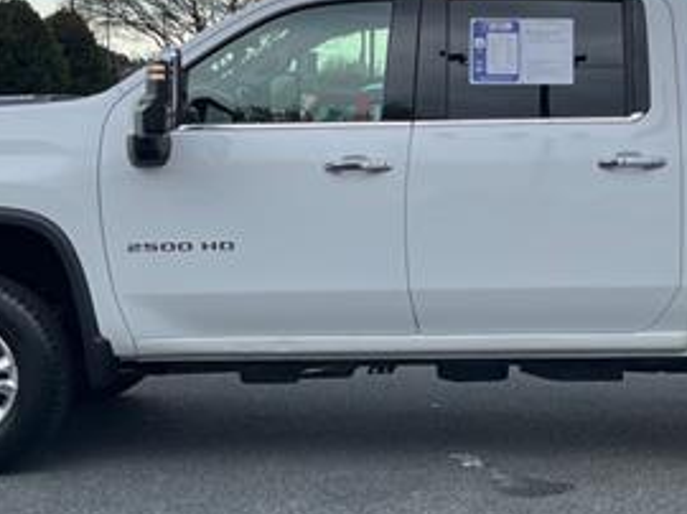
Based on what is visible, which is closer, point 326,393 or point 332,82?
point 332,82

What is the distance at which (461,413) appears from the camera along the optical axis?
25.4 ft

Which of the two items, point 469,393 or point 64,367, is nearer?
point 64,367

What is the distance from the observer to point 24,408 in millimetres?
6544

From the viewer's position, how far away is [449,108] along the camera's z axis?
6339mm

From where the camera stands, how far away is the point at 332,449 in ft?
23.2

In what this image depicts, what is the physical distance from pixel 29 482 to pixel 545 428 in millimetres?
2342

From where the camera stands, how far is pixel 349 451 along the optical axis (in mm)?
6996

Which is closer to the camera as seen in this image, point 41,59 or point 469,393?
point 469,393

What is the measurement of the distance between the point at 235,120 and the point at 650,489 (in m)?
2.22

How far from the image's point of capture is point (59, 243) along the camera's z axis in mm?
6422

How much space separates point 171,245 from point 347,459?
1242 mm

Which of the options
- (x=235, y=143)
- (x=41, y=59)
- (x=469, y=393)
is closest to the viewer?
(x=235, y=143)

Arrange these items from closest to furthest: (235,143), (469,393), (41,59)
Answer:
(235,143) → (469,393) → (41,59)

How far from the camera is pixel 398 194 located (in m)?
6.26

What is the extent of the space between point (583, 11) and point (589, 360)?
1.41 m

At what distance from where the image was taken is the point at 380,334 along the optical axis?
639cm

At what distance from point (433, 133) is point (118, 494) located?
1891 millimetres

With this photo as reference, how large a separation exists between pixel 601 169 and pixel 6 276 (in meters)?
2.54

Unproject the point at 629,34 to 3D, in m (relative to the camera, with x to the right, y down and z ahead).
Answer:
(1.15, -0.90, 6.34)

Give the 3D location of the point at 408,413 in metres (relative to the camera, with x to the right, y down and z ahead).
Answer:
(0.32, 0.76, 7.75)

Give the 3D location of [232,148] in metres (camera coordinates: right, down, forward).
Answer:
(-0.43, -0.43, 6.36)

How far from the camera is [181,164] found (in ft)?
20.8
